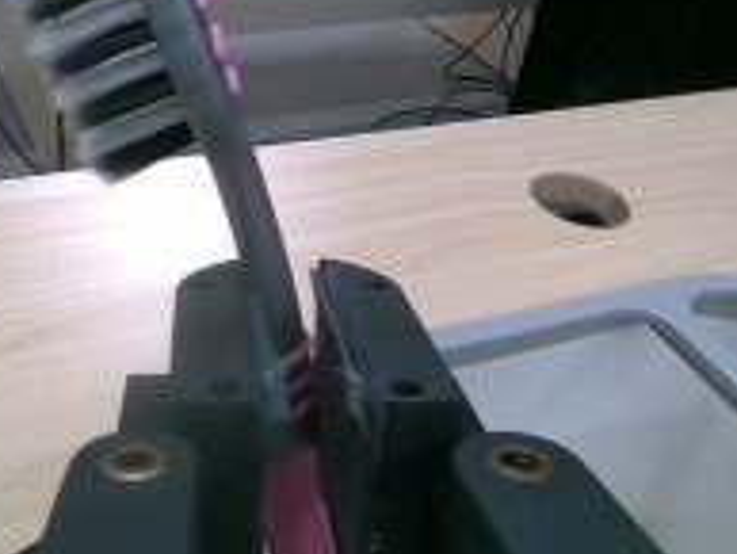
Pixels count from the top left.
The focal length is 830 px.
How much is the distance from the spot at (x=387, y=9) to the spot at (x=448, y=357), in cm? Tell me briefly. Straight line: 162.3 cm.
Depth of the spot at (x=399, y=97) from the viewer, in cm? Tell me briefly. 197.5 cm or so.
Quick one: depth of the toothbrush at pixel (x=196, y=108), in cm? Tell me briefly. About 8.9 cm.
